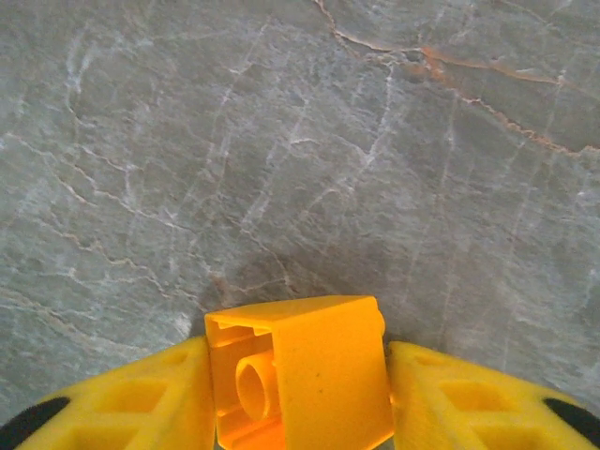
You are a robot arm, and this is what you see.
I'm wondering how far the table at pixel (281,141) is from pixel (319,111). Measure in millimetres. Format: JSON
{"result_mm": 13}
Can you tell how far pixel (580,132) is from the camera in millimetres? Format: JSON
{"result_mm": 97}
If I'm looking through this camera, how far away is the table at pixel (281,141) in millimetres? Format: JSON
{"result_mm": 101}
